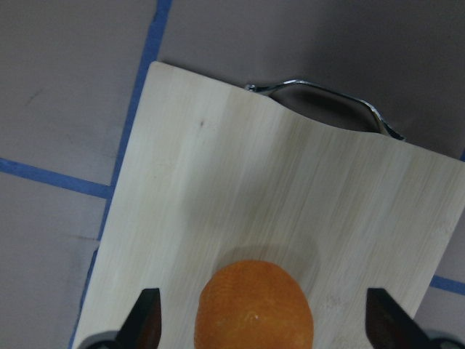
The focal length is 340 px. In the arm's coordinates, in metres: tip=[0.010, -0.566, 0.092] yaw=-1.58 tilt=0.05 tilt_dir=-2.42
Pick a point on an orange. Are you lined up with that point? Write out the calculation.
Orange: at (254, 306)
Going straight down, the gripper lands at: (248, 239)
Offset right in the image ≈ -0.002 m
Offset up in the image ≈ -0.017 m
Image right, in the arm's axes = (cos(yaw), sin(yaw)) = (cos(-1.58), sin(-1.58)) = (-0.009, -1.000)
Image up, in the arm's axes = (-sin(yaw), cos(yaw)) = (1.000, -0.009)
Move = offset right * image right + offset up * image up = -0.002 * (-0.009, -1.000) + (-0.017) * (1.000, -0.009) = (-0.017, 0.002) m
New position = tip + move = (0.010, -0.566) + (-0.017, 0.002) = (-0.007, -0.564) m
Length of the move = sqrt((-0.017)^2 + 0.002^2) = 0.017 m
Lined up (within 0.02 m)? 0.017 < 0.02, so yes
